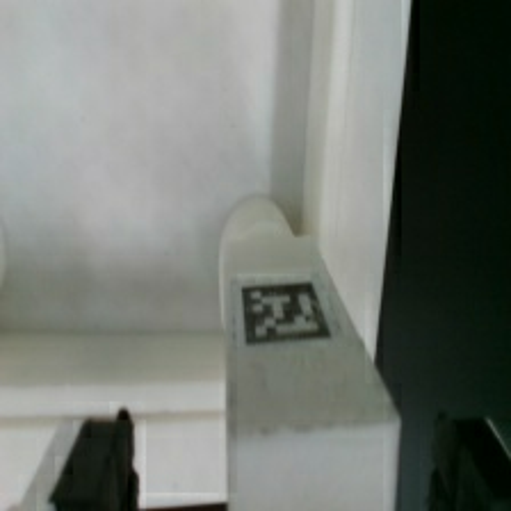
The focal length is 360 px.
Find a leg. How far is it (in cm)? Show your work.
Pixel: (293, 343)
Edges: (226, 358), (365, 353)
Apparent size = sqrt((365 - 226)^2 + (358 - 353)^2) = 139 px
Physical size: about 3.0 cm
Distance from the camera = focal length * physical size / apparent size = 360 * 3.0 / 139 = 7.8 cm
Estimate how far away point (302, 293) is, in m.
0.096
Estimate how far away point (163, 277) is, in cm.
15.1
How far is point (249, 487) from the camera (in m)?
0.062
